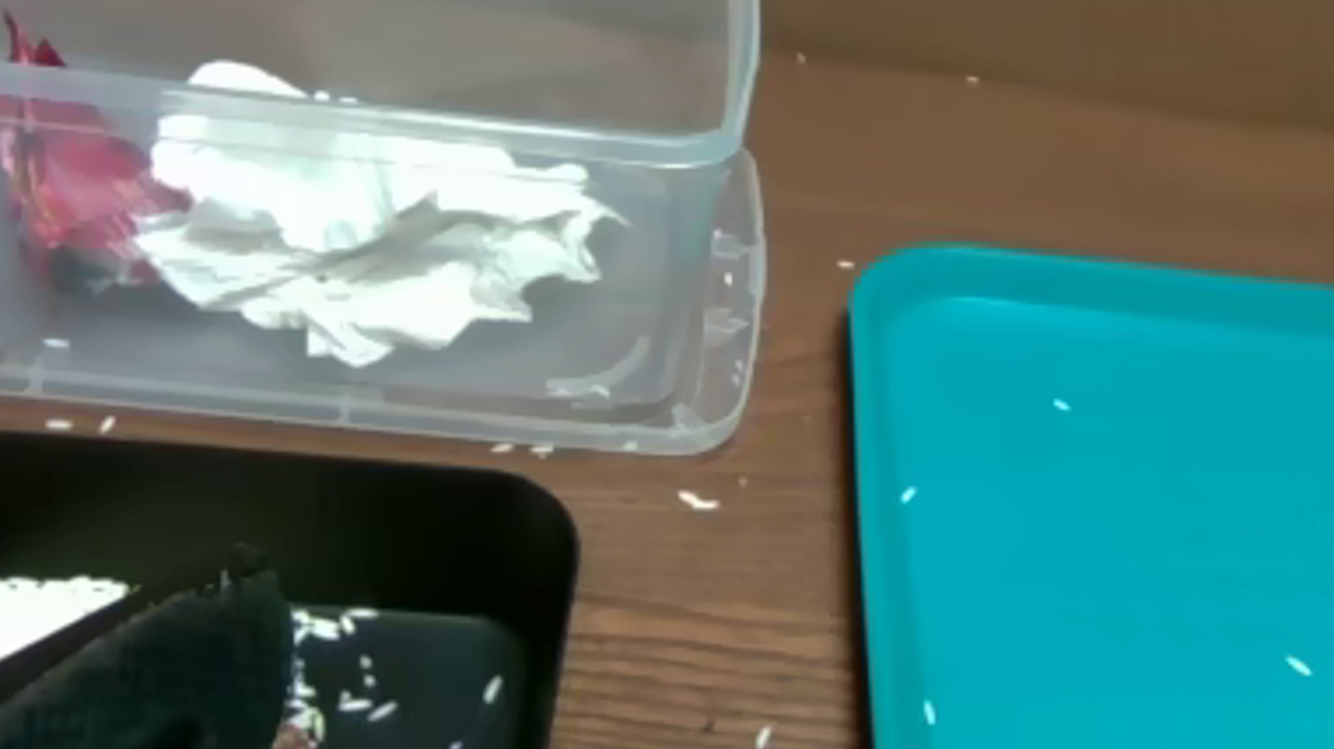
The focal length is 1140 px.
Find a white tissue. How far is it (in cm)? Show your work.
Position in the image: (369, 239)
Edge pixels: (146, 225), (595, 275)
Span in the image = √((595 - 146)² + (275 - 225)²) = 452 px
True span ≈ 12.8 cm
Distance = focal length · true span / span in the image = 1140 · 12.8 / 452 = 32.3 cm
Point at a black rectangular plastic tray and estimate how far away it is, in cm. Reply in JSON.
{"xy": [425, 544], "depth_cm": 26.8}
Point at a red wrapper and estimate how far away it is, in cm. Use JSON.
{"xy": [82, 187], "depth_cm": 30.7}
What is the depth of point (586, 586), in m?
0.295
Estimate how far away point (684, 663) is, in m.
0.279
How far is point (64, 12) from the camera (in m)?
0.438
